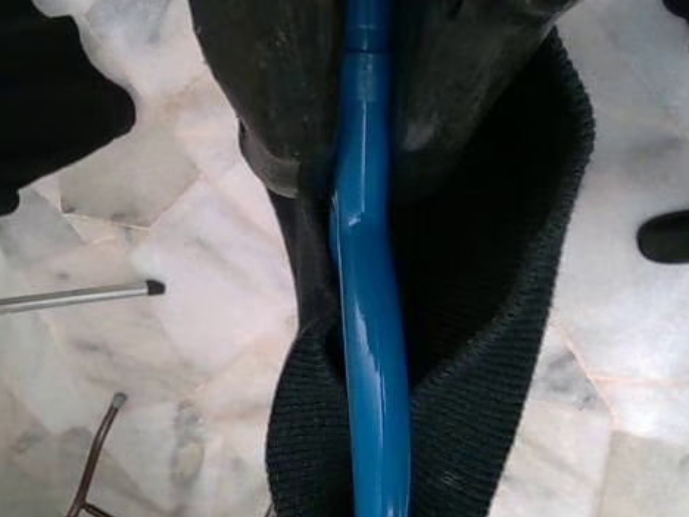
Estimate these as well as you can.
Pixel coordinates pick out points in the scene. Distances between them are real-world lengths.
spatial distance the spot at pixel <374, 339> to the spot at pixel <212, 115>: 90.0 centimeters
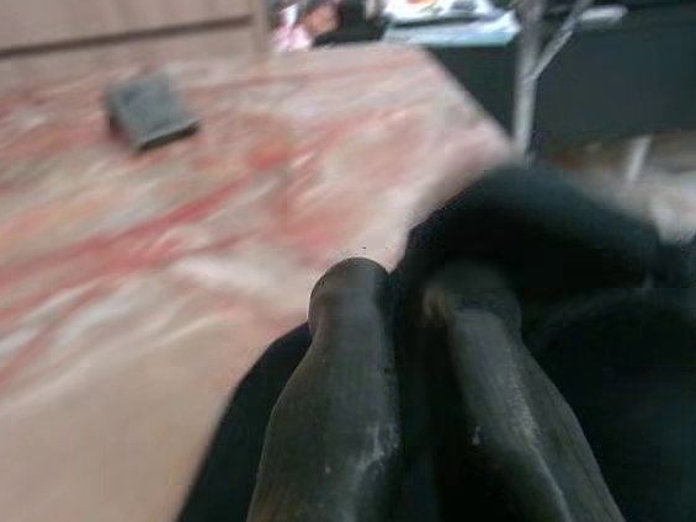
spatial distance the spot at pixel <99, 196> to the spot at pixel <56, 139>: 15.2 centimeters
